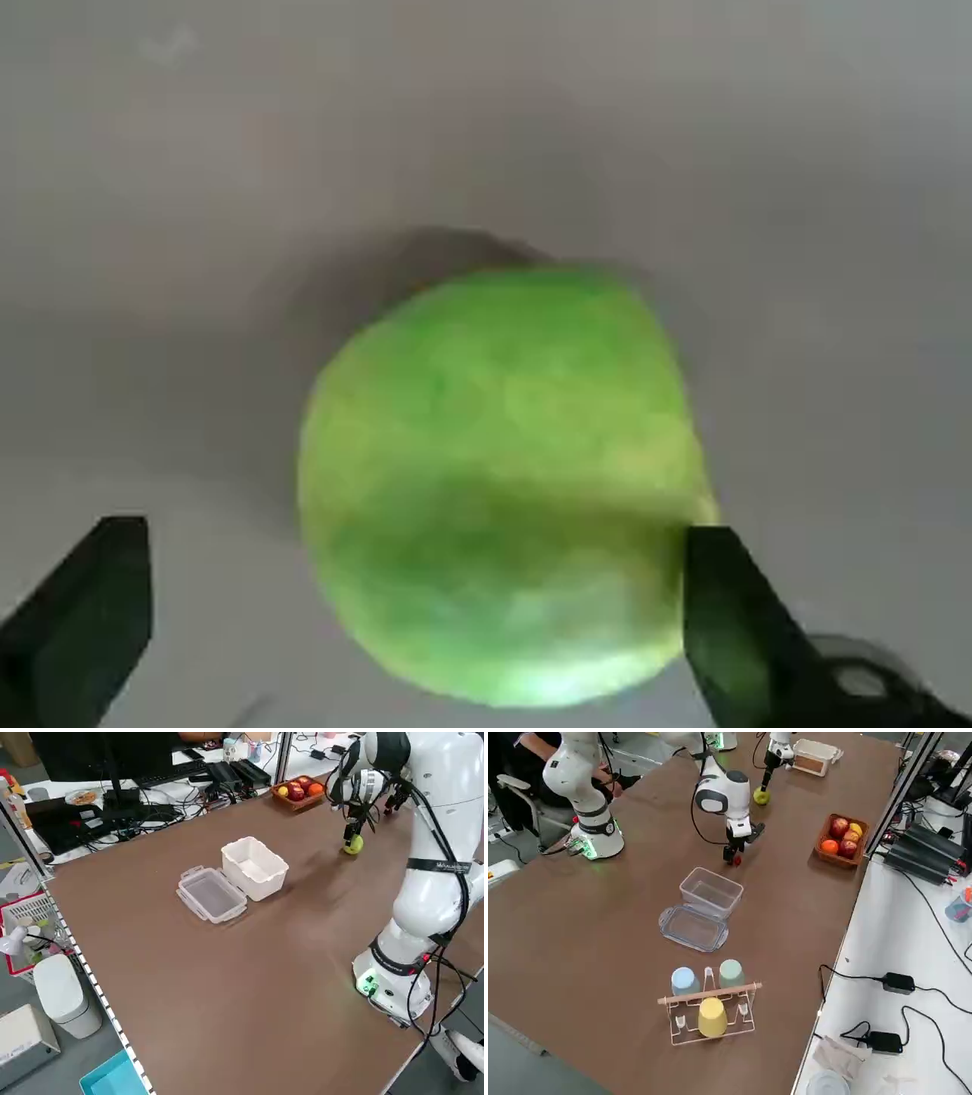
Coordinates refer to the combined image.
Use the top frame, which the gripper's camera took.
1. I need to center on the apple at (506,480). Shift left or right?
Right
